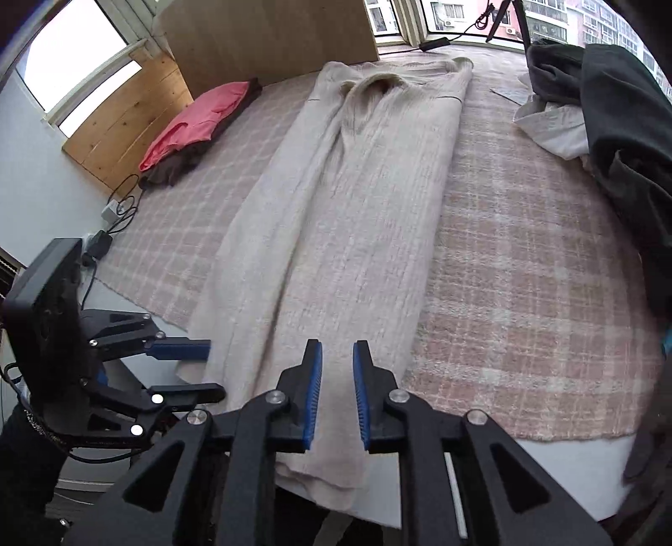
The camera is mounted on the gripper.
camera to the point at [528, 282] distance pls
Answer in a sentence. I'd estimate 0.141 meters.
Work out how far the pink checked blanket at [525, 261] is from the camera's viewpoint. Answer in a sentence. It's about 0.147 meters away.
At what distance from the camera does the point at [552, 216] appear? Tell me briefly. Close to 0.150 meters.
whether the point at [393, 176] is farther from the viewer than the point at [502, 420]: yes
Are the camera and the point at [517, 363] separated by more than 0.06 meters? yes
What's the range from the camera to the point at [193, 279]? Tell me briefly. 0.251 meters from the camera.
